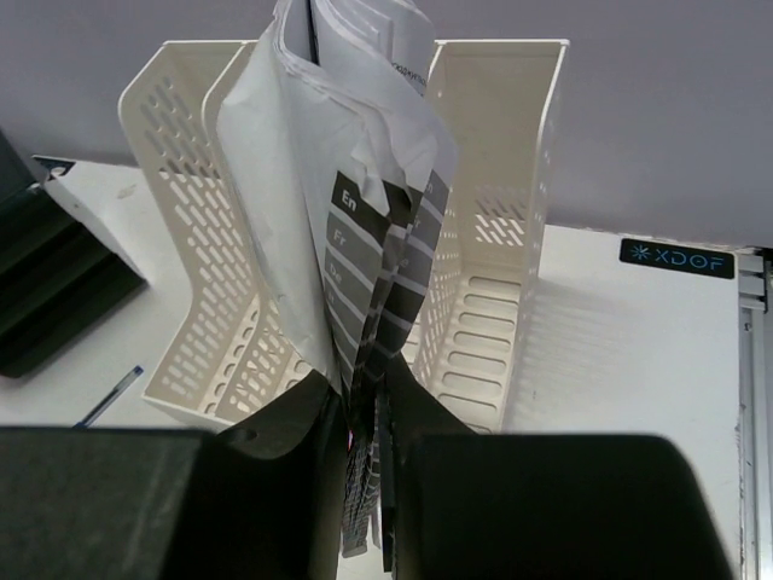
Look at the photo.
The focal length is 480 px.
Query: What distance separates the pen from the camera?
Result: Approximately 0.560 m.
